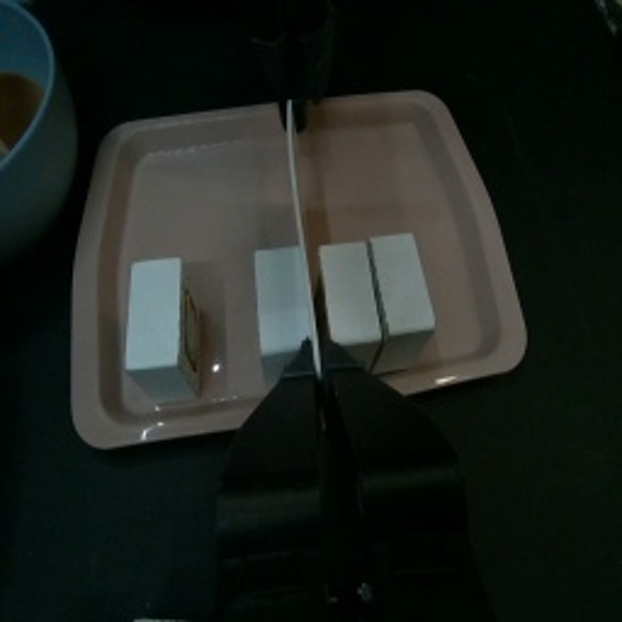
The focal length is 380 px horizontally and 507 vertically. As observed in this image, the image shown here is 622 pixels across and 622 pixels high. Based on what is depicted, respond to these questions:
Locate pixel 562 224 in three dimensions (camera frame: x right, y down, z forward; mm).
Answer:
(145, -38, 218)

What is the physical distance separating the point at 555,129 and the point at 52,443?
12.24 inches

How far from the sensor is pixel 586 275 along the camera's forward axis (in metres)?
0.208

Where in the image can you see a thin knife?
(300, 219)

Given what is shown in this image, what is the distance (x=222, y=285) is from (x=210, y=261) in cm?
1.3

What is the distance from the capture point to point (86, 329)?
17.8 centimetres

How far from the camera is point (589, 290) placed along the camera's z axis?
0.205 m

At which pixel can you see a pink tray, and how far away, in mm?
(450, 195), 218 mm

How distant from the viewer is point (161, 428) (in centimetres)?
16.6

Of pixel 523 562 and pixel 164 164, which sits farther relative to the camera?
pixel 164 164

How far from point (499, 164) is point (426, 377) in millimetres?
122

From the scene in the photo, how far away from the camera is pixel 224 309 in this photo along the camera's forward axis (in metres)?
0.192

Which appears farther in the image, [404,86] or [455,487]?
[404,86]

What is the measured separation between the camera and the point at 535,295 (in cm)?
20.3

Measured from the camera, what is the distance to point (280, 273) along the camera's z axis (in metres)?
0.158

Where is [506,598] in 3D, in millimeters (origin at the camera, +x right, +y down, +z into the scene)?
(81, 90, 157)

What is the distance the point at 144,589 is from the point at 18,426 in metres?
0.082

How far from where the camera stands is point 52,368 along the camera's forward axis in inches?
7.10
